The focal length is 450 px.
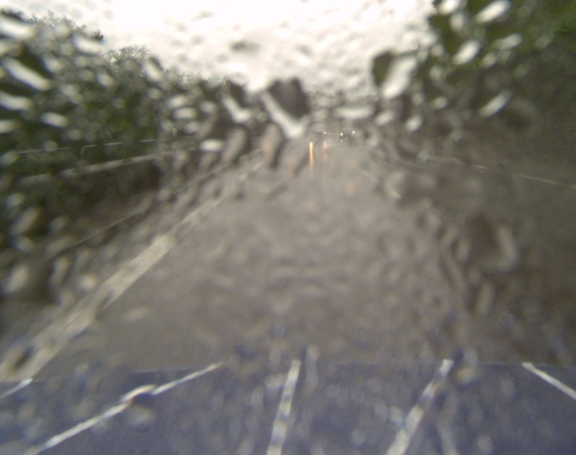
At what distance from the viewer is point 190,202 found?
10292 mm

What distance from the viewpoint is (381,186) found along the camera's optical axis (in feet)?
39.9

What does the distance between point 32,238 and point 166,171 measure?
5.67 meters

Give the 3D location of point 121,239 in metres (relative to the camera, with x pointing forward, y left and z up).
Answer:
(6.98, 2.50, -0.14)

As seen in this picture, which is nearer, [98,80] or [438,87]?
[438,87]

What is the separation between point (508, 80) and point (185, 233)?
15677 millimetres

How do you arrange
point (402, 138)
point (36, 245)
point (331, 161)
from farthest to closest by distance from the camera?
1. point (402, 138)
2. point (331, 161)
3. point (36, 245)

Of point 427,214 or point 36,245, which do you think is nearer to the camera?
point 36,245

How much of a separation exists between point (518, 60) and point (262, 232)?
48.3 feet

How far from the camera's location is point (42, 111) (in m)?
24.0

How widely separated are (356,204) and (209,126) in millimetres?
52449

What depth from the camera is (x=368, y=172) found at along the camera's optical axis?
1476 centimetres

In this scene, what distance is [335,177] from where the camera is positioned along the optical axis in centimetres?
1466

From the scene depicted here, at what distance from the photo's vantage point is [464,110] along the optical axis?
71.4ft

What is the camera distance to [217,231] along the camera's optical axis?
7.63 meters

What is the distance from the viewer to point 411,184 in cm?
1177

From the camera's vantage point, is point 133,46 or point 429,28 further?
point 429,28

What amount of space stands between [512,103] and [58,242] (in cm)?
1647

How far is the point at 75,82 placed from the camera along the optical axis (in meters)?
29.9

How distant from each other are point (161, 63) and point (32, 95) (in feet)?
158

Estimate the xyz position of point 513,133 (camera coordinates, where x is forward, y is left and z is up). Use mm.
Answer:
(16092, -8314, 3478)

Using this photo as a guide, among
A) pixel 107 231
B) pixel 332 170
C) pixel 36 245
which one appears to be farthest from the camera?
pixel 332 170

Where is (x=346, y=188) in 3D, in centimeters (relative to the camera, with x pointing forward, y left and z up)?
(1198, -154, 108)
